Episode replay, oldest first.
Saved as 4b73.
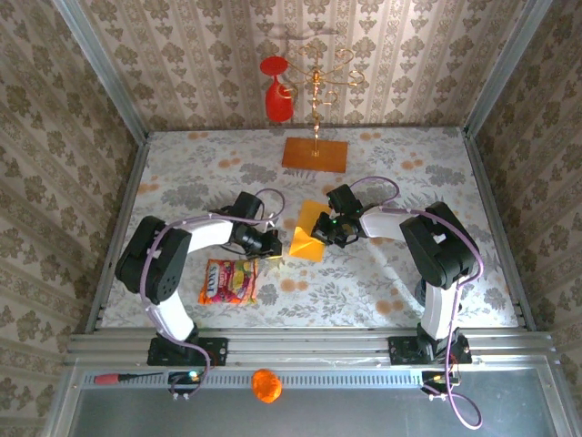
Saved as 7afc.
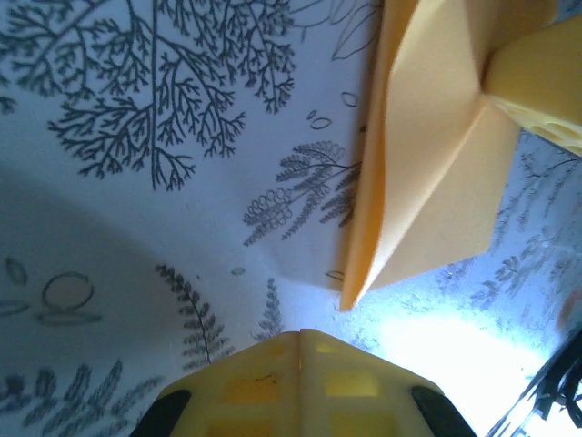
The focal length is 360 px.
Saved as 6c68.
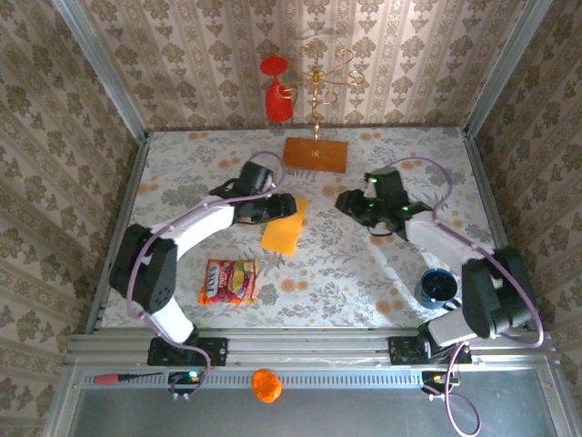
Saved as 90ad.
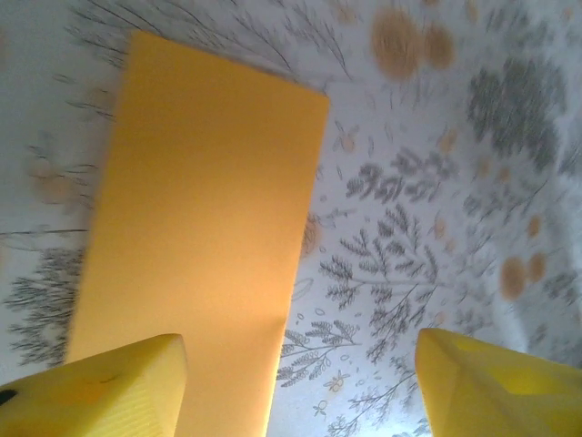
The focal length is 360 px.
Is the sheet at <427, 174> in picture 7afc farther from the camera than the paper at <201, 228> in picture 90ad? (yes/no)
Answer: No
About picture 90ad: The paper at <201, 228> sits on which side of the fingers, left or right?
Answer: left
